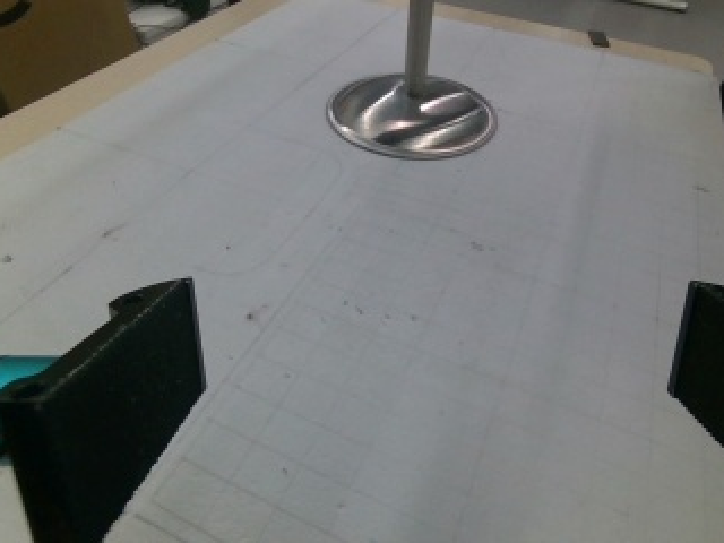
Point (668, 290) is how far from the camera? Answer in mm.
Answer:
288 mm from the camera.
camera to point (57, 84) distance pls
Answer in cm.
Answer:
Point (57, 84) sits about 153.0 cm away.
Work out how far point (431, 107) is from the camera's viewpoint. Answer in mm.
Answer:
About 421 mm.
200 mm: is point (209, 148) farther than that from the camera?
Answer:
yes
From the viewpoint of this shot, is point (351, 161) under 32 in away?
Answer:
yes
